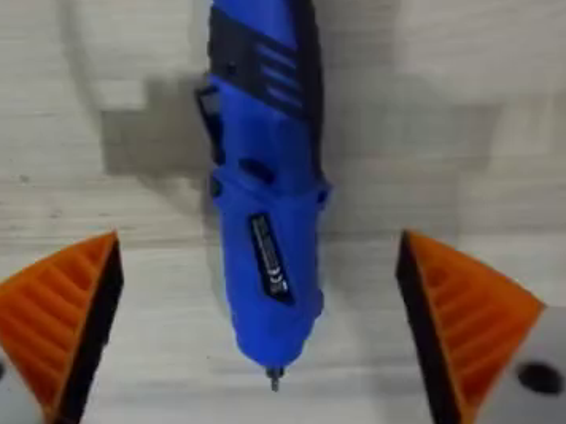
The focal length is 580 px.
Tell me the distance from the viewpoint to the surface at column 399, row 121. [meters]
0.288 m
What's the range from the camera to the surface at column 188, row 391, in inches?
13.9 in
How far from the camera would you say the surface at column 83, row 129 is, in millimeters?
274 mm
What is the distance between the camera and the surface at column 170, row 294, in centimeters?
32.0 cm
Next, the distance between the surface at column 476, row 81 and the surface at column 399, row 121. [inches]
1.5 in
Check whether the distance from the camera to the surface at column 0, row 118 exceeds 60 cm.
no
